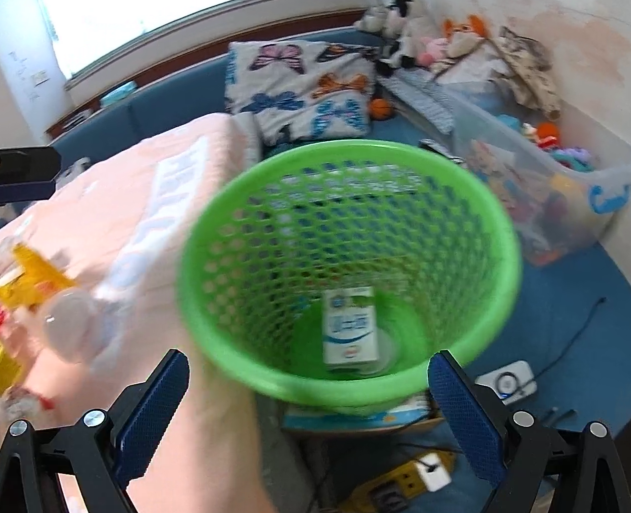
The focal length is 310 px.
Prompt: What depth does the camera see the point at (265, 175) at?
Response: 314mm.

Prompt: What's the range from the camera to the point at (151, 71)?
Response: 1217mm.

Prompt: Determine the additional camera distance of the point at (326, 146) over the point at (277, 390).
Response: 164mm.

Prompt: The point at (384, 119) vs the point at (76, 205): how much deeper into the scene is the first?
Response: 639mm.

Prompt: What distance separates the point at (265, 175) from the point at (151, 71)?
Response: 1483mm.

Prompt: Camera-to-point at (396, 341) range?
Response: 402mm.

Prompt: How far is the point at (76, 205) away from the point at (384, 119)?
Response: 1041mm.

